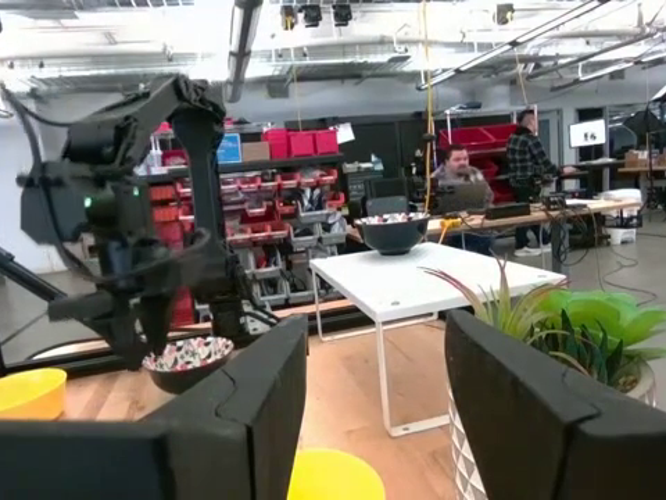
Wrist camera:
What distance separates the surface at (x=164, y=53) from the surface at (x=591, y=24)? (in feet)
A string stretched from the surface at (x=164, y=53) to the surface at (x=591, y=24) would measure 14 feet.
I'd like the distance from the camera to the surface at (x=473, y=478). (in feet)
Measured from the camera, the surface at (x=473, y=478) is 1 foot away.
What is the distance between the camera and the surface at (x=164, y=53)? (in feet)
The surface at (x=164, y=53) appears at a camera distance of 14 feet.
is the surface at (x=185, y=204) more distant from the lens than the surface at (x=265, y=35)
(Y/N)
N
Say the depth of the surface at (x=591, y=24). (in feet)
In camera coordinates, the surface at (x=591, y=24) has a depth of 15 feet.
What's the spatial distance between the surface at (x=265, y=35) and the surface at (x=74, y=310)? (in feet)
Going straight from the surface at (x=265, y=35) to the surface at (x=74, y=310) covers 14 feet.
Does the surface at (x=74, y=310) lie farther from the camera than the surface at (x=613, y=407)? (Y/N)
Y
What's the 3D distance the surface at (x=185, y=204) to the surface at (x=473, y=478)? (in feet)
A straight line from the surface at (x=185, y=204) to the surface at (x=473, y=478) would be 8 feet long.
